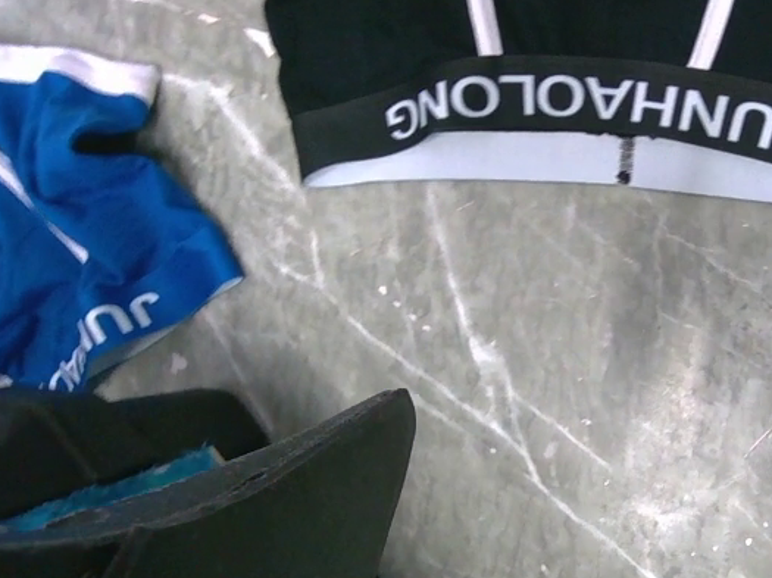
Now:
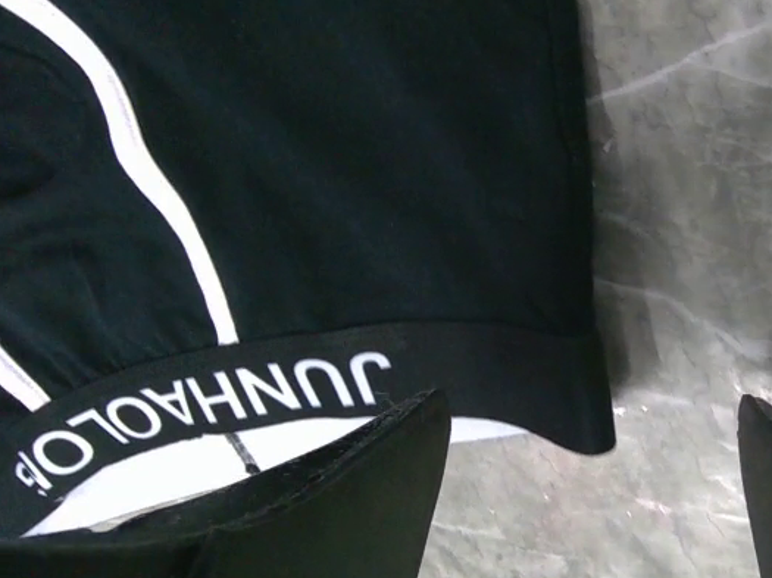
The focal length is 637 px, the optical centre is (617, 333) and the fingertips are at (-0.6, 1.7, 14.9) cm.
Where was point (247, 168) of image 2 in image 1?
out of view
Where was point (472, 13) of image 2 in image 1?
out of view
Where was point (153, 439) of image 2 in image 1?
[558, 119]
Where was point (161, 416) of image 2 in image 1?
[584, 104]
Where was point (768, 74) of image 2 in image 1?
out of view
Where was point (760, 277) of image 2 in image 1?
out of view
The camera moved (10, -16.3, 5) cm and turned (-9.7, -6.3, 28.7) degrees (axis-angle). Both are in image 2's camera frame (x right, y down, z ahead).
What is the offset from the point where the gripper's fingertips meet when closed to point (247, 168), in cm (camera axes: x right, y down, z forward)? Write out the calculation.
Same point in image 1: out of view, so can't triangulate
Depth by eye: about 16.8 cm
Right of the camera = (x - centre x) * depth / focal length = (247 - 617) * 16.8 / 637 = -9.8 cm
Down from the camera = (y - centre y) * depth / focal length = (168 - 333) * 16.8 / 637 = -4.4 cm
From the fingertips = (right, down, depth) - fingertips = (-9.8, -4.4, 16.8) - (-0.6, 1.7, 14.9) = (-9.2, -6.1, 1.9) cm
Would closing now pinch that exact spot? no
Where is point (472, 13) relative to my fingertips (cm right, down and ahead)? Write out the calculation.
Same point in image 1: out of view, so can't triangulate
Depth by eye: about 14.0 cm
Right of the camera = (x - centre x) * depth / focal length = (472 - 617) * 14.0 / 637 = -3.2 cm
Down from the camera = (y - centre y) * depth / focal length = (13 - 333) * 14.0 / 637 = -7.0 cm
From the fingertips = (right, down, depth) - fingertips = (-3.2, -7.0, 14.0) - (-0.6, 1.7, 14.9) = (-2.6, -8.7, -0.9) cm
Would closing now pinch that exact spot? no
